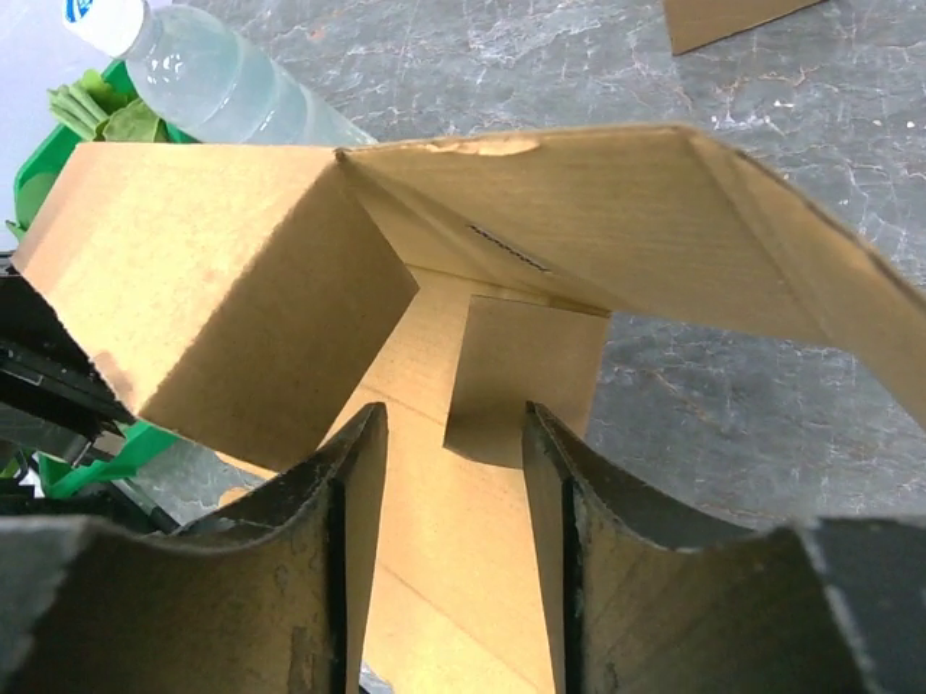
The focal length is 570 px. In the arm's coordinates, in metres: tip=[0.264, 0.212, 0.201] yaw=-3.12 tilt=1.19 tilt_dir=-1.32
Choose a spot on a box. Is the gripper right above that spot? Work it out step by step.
Box: at (236, 297)
Spot straight below the gripper: (464, 419)
Error right in the picture ~ 0.004 m
Error up in the picture ~ 0.011 m
Picture right, in the arm's axes = (cos(yaw), sin(yaw)) = (cos(-3.12), sin(-3.12)) = (-1.000, -0.022)
Picture up, in the arm's axes = (-sin(yaw), cos(yaw)) = (0.022, -1.000)
Move = error right * picture right + error up * picture up = 0.004 * (-1.000, -0.022) + 0.011 * (0.022, -1.000) = (-0.004, -0.011) m
Target = tip + move = (0.264, 0.212) + (-0.004, -0.011) = (0.260, 0.201) m
Length of the move = sqrt((-0.004)**2 + (-0.011)**2) = 0.012 m
Lined up (within 0.02 m)? 0.012 < 0.02, so yes
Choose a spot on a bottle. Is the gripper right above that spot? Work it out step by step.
Bottle: at (200, 75)
Spot straight below the gripper: (464, 419)
Error right in the picture ~ -0.163 m
Error up in the picture ~ 0.191 m
Picture right, in the arm's axes = (cos(yaw), sin(yaw)) = (cos(-3.12), sin(-3.12)) = (-1.000, -0.022)
Picture up, in the arm's axes = (-sin(yaw), cos(yaw)) = (0.022, -1.000)
Move = error right * picture right + error up * picture up = -0.163 * (-1.000, -0.022) + 0.191 * (0.022, -1.000) = (0.167, -0.187) m
Target = tip + move = (0.264, 0.212) + (0.167, -0.187) = (0.431, 0.025) m
Length of the move = sqrt(0.167**2 + (-0.187)**2) = 0.251 m
Lined up (within 0.02 m)? 0.251 >= 0.02, so no
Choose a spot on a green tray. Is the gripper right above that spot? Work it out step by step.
Green tray: at (146, 440)
Spot straight below the gripper: (464, 419)
Error right in the picture ~ -0.376 m
Error up in the picture ~ 0.021 m, ignoring height (the point only appears below the landing spot because of the viewpoint)
Picture right, in the arm's axes = (cos(yaw), sin(yaw)) = (cos(-3.12), sin(-3.12)) = (-1.000, -0.022)
Picture up, in the arm's axes = (-sin(yaw), cos(yaw)) = (0.022, -1.000)
Move = error right * picture right + error up * picture up = -0.376 * (-1.000, -0.022) + 0.021 * (0.022, -1.000) = (0.376, -0.013) m
Target = tip + move = (0.264, 0.212) + (0.376, -0.013) = (0.640, 0.199) m
Length of the move = sqrt(0.376**2 + (-0.013)**2) = 0.376 m
Lined up (within 0.02 m)? 0.376 >= 0.02, so no
